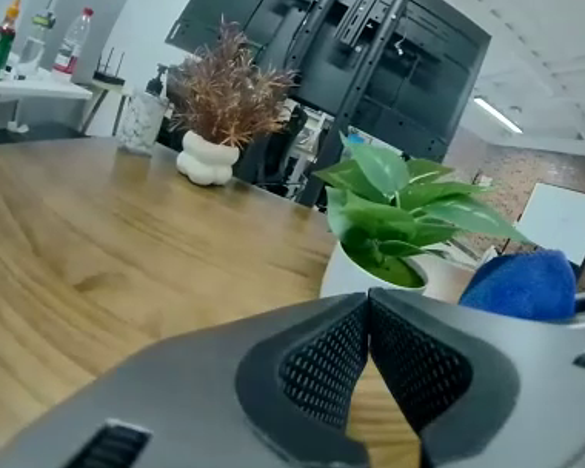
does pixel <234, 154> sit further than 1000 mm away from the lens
no

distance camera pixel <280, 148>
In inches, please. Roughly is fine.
71 in

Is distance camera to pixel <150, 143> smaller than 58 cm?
yes

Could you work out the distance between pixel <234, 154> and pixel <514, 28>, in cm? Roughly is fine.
315 cm

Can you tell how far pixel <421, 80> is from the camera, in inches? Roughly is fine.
26 in

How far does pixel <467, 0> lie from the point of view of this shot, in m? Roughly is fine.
1.11 m

